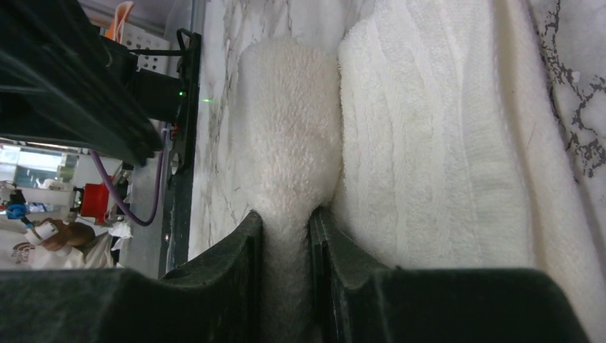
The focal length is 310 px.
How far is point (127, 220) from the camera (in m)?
0.76
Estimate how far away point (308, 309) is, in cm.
11.4
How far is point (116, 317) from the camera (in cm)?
3.3
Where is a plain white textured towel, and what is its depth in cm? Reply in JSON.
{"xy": [457, 196], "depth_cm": 10.1}
